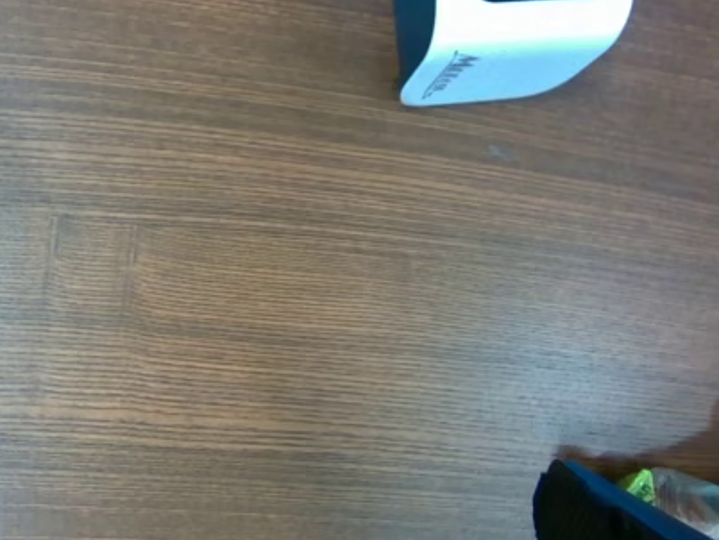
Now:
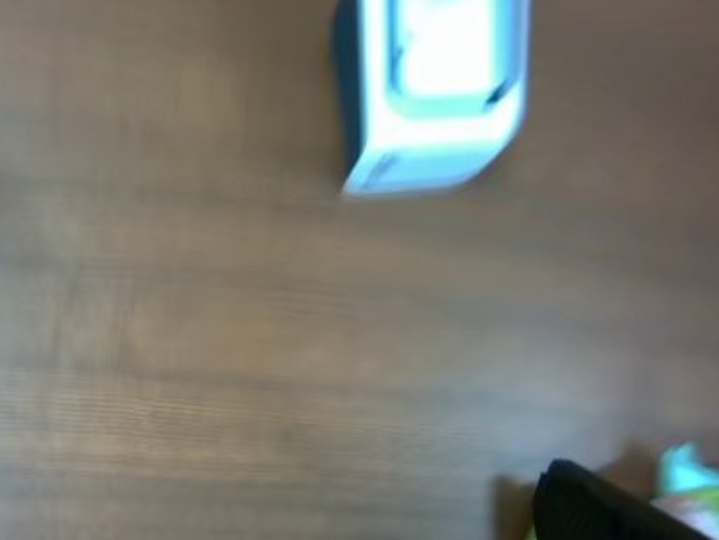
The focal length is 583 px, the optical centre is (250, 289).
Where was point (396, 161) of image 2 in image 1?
[470, 62]
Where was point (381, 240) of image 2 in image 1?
[440, 166]
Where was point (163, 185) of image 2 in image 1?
[171, 95]
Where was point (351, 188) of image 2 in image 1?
[409, 98]
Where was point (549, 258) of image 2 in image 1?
[647, 188]
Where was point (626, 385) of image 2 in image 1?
out of view
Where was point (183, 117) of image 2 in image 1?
[195, 7]
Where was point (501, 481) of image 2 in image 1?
[568, 453]
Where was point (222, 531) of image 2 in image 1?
[242, 506]
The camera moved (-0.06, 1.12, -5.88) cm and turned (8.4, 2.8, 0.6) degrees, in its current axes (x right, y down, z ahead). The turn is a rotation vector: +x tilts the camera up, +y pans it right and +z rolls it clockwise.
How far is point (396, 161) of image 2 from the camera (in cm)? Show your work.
In image 1: (470, 62)
Lens distortion: small
With the camera's turn undone = (470, 62) rotated by (-8.4, -2.8, -0.6) degrees = (427, 157)
Disparity in x = 427 - 396 = 31 px
Pixels from centre = 427 - 250 = 177 px
Depth = (focal length × move right - pixels from centre × move ahead) / disparity = (583 × (-0.06) - 177 × (-5.88)) / 31 = (-34.98 - (-1040.76)) / 31 = 1005.78 / 31 = 32.4 cm
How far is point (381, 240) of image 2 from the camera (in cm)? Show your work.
In image 1: (440, 166)
Lens distortion: small
With the camera's turn undone = (440, 166) rotated by (-8.4, -2.8, -0.6) degrees = (405, 253)
Disparity in x = 405 - 381 = 24 px
Pixels from centre = 405 - 250 = 155 px
Depth = (focal length × move right - pixels from centre × move ahead) / disparity = (583 × (-0.06) - 155 × (-5.88)) / 24 = (-34.98 - (-911.4)) / 24 = 876.42 / 24 = 36.5 cm
